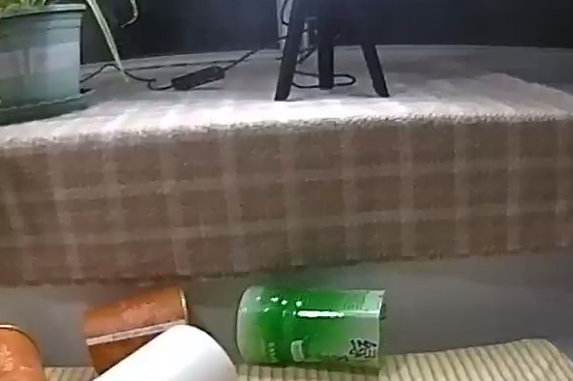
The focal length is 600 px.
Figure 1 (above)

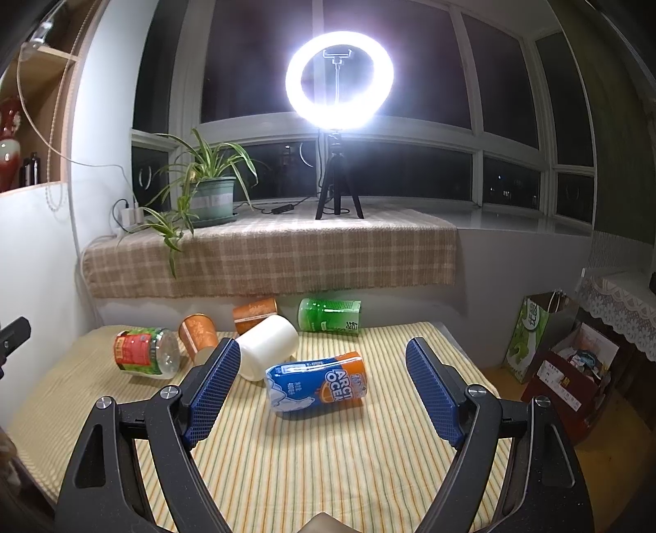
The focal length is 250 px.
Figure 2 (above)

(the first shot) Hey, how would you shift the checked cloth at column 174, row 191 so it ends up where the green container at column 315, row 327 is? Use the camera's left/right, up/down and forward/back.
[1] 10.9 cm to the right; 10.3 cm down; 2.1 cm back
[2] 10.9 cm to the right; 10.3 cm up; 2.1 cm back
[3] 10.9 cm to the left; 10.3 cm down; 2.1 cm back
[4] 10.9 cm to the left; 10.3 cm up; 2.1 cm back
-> [1]
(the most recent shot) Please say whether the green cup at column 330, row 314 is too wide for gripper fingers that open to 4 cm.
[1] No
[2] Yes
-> [2]
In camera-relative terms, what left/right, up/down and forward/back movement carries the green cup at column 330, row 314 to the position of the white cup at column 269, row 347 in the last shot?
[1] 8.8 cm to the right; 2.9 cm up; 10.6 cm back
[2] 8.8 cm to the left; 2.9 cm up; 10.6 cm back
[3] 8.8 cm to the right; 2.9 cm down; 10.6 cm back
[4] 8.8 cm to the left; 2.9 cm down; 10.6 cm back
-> [4]
